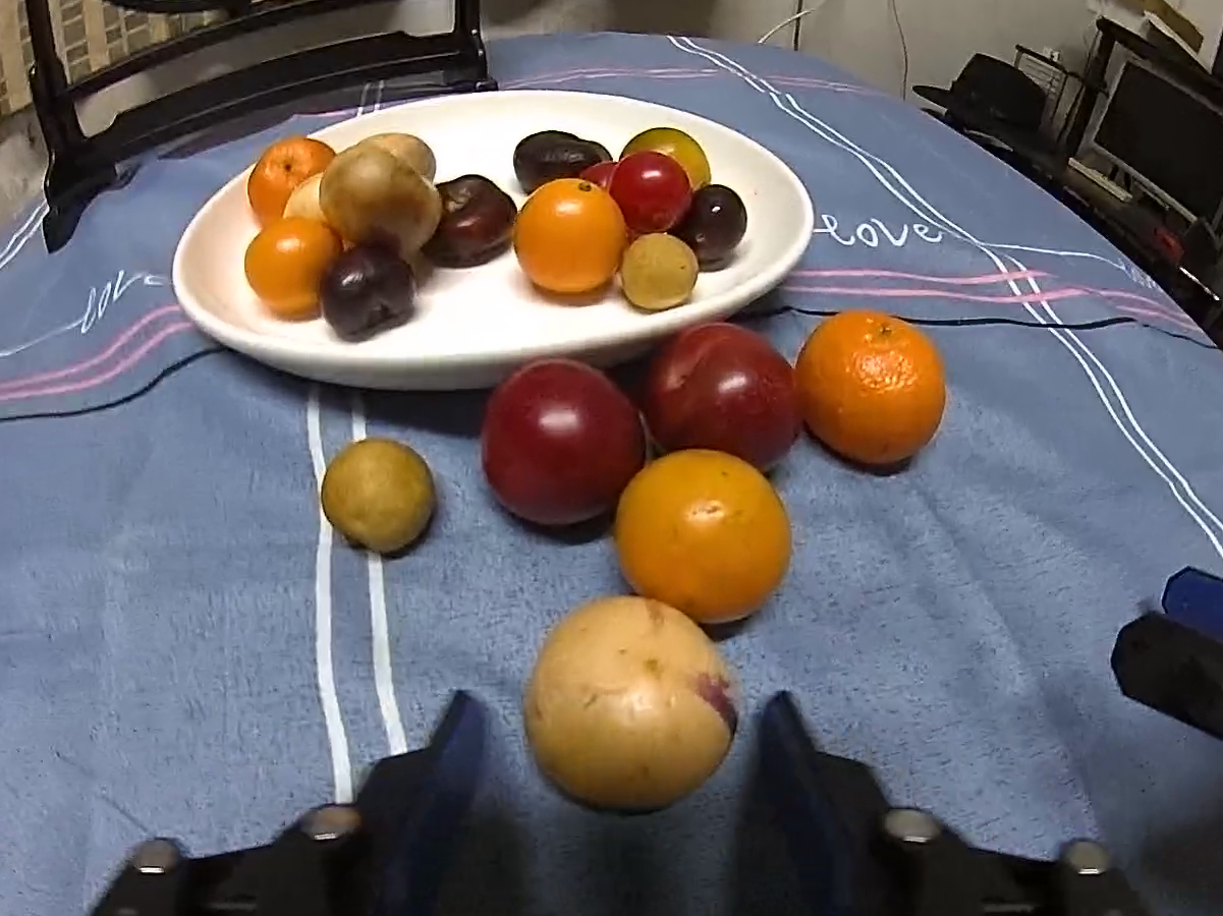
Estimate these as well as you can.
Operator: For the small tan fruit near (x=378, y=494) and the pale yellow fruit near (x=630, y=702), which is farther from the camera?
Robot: the small tan fruit
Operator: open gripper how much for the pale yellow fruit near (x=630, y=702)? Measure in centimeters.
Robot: 3.7 cm
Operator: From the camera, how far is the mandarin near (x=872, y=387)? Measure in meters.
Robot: 0.155 m
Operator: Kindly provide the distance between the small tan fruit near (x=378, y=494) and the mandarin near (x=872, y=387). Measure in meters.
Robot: 0.128 m
